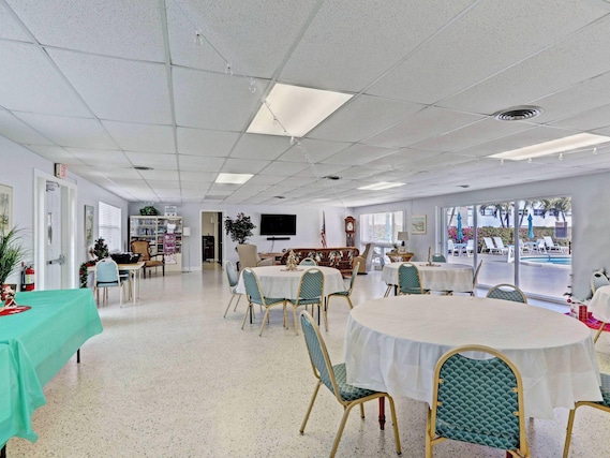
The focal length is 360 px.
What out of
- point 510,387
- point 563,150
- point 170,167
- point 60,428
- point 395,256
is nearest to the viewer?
point 510,387

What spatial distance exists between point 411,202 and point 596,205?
5.27 meters

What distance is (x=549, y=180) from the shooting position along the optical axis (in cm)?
696

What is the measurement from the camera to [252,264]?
33.3 ft

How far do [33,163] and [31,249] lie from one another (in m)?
1.12

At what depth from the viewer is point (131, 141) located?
4174 mm

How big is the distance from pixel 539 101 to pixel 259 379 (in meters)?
3.38

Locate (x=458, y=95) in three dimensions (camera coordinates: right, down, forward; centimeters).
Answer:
(117, -101, 269)

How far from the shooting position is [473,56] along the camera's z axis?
209 cm

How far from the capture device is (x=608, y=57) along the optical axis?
2052mm

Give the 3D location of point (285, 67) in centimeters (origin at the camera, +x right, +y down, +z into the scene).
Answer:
(-12, -102, 227)

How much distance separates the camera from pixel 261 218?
45.2ft

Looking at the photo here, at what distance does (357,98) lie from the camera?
109 inches

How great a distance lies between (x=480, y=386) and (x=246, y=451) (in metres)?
1.53

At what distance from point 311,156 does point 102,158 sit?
295 centimetres

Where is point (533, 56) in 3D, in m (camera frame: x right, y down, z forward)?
(1.35, -1.02, 2.07)

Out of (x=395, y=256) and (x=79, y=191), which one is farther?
(x=395, y=256)

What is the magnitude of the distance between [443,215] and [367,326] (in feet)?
28.0

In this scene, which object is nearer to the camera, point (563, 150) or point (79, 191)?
point (563, 150)

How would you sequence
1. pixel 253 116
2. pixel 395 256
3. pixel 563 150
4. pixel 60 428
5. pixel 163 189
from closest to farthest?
pixel 60 428 < pixel 253 116 < pixel 563 150 < pixel 163 189 < pixel 395 256

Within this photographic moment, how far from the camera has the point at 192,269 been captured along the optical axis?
12843mm

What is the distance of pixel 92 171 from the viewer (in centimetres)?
622

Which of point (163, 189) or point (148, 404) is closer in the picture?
point (148, 404)
